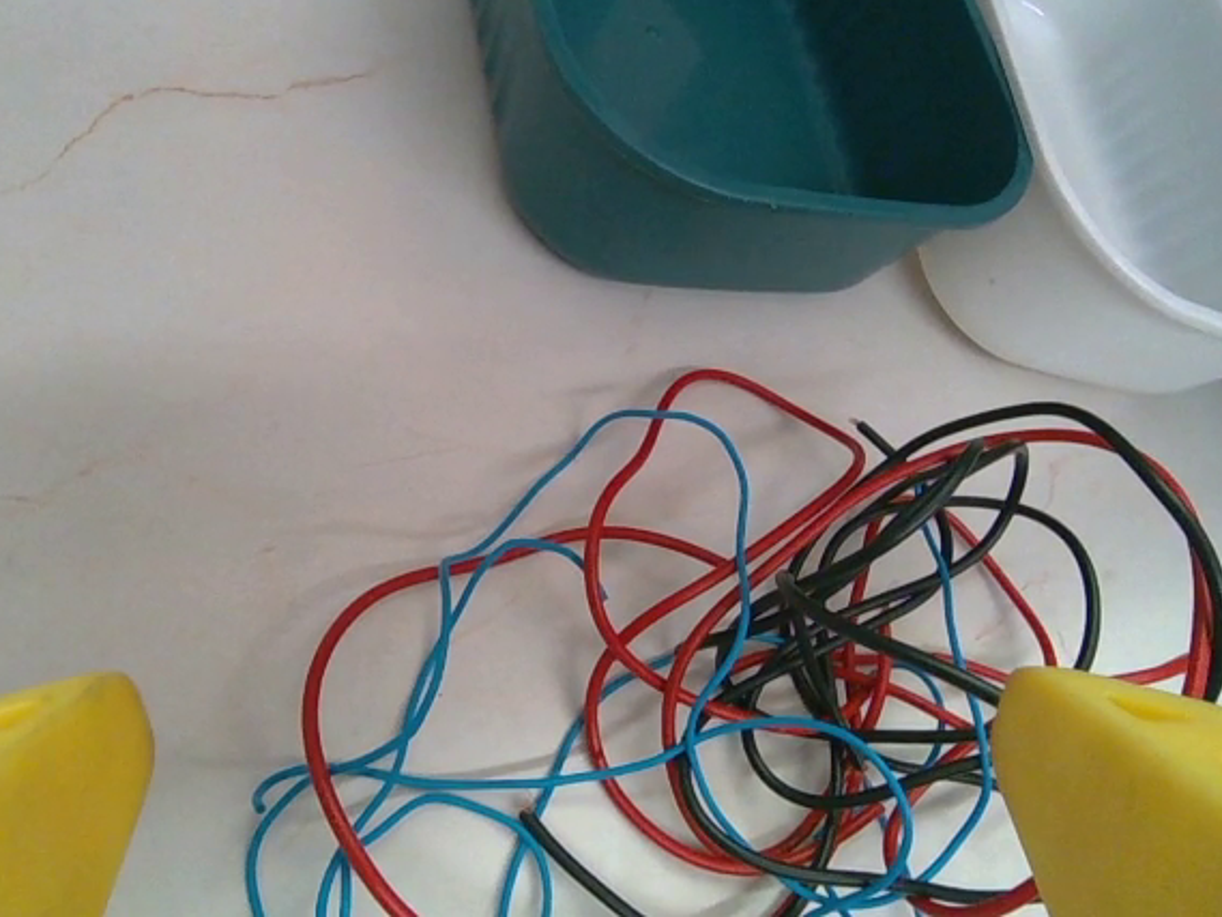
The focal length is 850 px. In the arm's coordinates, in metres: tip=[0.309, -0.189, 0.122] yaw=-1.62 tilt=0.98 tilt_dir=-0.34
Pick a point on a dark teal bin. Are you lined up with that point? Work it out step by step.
Dark teal bin: pixel (748, 84)
Where the gripper would land if it went straight down: (379, 772)
Gap right in the image ≈ 0.114 m
Gap up in the image ≈ 0.238 m
Image right, in the arm's axes = (cos(yaw), sin(yaw)) = (cos(-1.62), sin(-1.62)) = (-0.049, -0.999)
Image up, in the arm's axes = (-sin(yaw), cos(yaw)) = (0.999, -0.049)
Move = gap right × image right + gap up × image up = 0.114 × (-0.049, -0.999) + 0.238 × (0.999, -0.049) = (0.232, -0.126) m
New position = tip + move = (0.309, -0.189) + (0.232, -0.126) = (0.541, -0.315) m
Length of the move = √(0.232² + (-0.126)²) = 0.264 m
Lined up (within 0.02 m)? 0.264 ≥ 0.02, so no
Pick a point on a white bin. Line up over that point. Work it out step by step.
White bin: pixel (1104, 282)
Where the gripper would land if it went straight down: (379, 772)
Gap right in the image ≈ 0.192 m
Gap up in the image ≈ 0.133 m
Image right, in the arm's axes = (cos(yaw), sin(yaw)) = (cos(-1.62), sin(-1.62)) = (-0.049, -0.999)
Image up, in the arm's axes = (-sin(yaw), cos(yaw)) = (0.999, -0.049)
Move = gap right × image right + gap up × image up = 0.192 × (-0.049, -0.999) + 0.133 × (0.999, -0.049) = (0.123, -0.198) m
New position = tip + move = (0.309, -0.189) + (0.123, -0.198) = (0.432, -0.387) m
Length of the move = √(0.123² + (-0.198)²) = 0.233 m
Lined up to begin with (within 0.02 m)? 0.233 ≥ 0.02, so no
